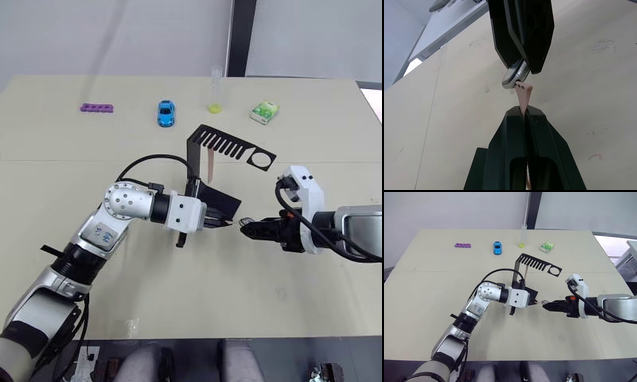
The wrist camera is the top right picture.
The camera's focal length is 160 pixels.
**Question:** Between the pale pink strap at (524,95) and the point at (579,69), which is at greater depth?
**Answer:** point at (579,69)

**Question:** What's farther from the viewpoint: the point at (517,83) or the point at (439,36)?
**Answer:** point at (439,36)

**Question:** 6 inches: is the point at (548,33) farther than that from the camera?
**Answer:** no

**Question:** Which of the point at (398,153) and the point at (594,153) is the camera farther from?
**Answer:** point at (398,153)

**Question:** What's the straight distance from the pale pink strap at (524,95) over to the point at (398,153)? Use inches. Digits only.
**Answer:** 13.3

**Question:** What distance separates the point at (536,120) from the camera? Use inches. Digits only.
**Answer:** 2.9

